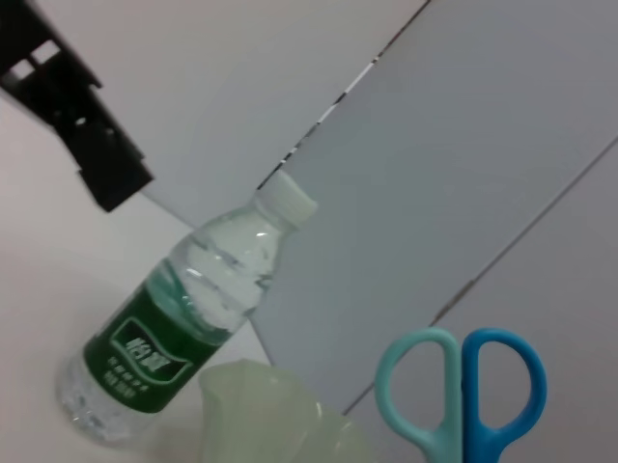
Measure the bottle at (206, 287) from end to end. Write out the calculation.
True span ~ 17.9 cm
Edge pixels: (77, 425), (299, 189)
Apparent span = sqrt((299 - 77)**2 + (425 - 189)**2) = 324 px
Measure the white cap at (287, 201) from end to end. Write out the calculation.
True span ~ 3.0 cm
Edge pixels: (267, 181), (305, 219)
Apparent span = sqrt((305 - 267)**2 + (219 - 181)**2) = 54 px
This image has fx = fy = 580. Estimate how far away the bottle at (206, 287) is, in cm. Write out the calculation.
Distance = focal length * true span / apparent span = 580 * 17.9 / 324 = 32.0 cm
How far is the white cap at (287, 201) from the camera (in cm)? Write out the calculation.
Distance = focal length * true span / apparent span = 580 * 3.0 / 54 = 32.2 cm
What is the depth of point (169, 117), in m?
0.761
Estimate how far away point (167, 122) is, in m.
0.763
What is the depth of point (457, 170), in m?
0.600
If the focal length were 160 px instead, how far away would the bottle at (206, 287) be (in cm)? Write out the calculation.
Distance = focal length * true span / apparent span = 160 * 17.9 / 324 = 8.8 cm
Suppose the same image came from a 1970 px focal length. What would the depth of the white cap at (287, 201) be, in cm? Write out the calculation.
Distance = focal length * true span / apparent span = 1970 * 3.0 / 54 = 109.4 cm
